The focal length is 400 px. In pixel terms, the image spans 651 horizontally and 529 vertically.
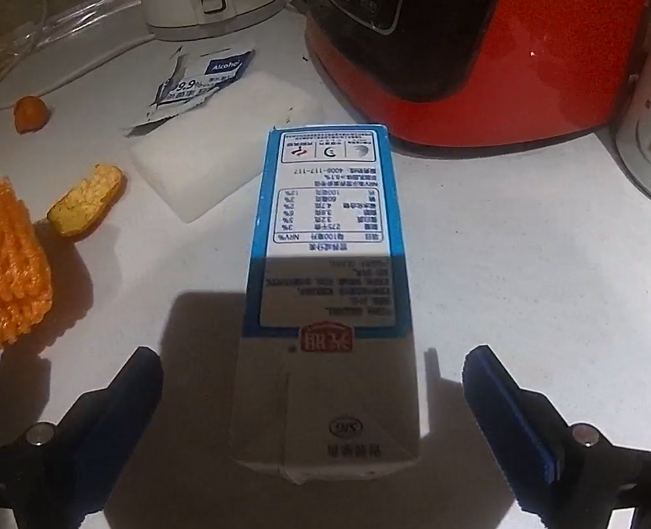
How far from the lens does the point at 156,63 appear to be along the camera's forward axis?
0.965ft

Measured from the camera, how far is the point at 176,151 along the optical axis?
196 millimetres

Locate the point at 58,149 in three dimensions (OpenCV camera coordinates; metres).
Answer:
(-0.195, -0.081, 0.239)

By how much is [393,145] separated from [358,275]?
141 millimetres

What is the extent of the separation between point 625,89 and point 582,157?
0.059 meters

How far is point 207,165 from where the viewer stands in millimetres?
190

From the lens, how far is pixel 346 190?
114mm

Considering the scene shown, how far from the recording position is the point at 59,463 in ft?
0.193

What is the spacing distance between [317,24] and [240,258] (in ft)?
0.554

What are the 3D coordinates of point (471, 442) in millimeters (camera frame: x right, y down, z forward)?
(55, 67, 133)

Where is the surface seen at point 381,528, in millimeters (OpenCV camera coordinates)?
(20, 92, 118)

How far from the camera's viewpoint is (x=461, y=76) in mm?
162

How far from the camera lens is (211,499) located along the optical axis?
0.125 metres

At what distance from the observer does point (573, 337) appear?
151 millimetres

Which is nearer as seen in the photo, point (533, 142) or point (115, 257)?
point (115, 257)

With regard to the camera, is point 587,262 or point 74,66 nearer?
point 587,262

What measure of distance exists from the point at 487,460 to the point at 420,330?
5.9cm

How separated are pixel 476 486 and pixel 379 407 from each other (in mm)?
79

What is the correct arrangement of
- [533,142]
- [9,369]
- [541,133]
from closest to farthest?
[9,369]
[541,133]
[533,142]

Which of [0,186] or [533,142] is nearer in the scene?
[0,186]

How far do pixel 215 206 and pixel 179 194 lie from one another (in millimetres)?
20

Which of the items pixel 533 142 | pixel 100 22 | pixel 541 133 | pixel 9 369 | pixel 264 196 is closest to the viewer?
pixel 264 196

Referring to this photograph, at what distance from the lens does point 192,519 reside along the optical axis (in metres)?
0.120
